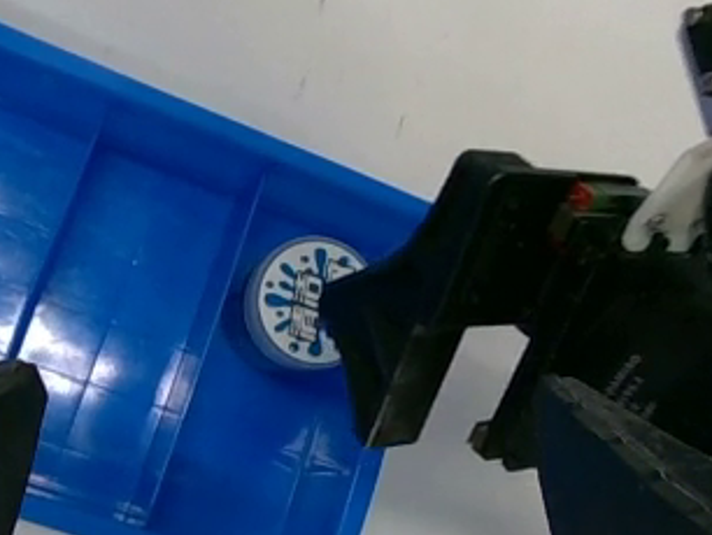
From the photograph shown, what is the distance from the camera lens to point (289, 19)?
54.0 centimetres

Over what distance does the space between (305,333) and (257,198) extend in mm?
87

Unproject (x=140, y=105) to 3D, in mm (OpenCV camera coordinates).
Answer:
(-98, -74, 415)

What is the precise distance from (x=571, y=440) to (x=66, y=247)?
388mm

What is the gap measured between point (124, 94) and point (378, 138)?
0.592 ft

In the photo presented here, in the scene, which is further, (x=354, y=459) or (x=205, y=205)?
(x=205, y=205)

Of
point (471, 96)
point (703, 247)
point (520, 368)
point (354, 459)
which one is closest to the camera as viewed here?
point (703, 247)

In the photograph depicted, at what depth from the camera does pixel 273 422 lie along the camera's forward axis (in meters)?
0.494

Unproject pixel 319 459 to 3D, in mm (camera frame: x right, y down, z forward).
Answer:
(-20, 105, 498)

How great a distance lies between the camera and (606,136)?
60.2cm

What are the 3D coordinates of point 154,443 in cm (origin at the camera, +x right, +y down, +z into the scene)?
(-10.4, 9.1, 46.8)

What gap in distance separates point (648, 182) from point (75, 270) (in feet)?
1.208

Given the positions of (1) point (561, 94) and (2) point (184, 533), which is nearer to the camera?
(2) point (184, 533)

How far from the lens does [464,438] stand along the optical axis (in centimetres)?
53.4

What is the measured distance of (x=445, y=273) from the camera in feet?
0.856

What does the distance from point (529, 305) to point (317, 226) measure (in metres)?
0.244

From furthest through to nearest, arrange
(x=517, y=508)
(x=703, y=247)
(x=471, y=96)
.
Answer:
1. (x=471, y=96)
2. (x=517, y=508)
3. (x=703, y=247)

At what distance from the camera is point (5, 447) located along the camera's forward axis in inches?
5.32

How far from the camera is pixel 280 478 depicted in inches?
19.28

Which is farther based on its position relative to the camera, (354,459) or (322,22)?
(322,22)

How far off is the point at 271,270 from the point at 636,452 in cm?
33.5

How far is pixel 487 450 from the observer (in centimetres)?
29.1

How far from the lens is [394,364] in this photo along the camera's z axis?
287 millimetres
